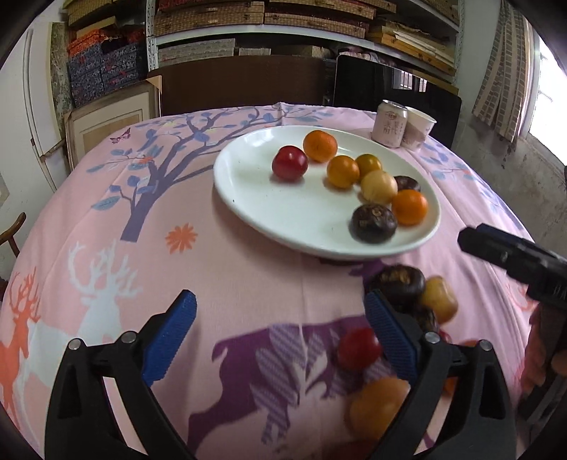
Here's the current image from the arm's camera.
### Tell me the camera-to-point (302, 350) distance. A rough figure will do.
13 cm

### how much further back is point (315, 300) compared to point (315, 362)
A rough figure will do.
3 cm

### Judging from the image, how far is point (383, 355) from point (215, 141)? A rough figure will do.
36 cm

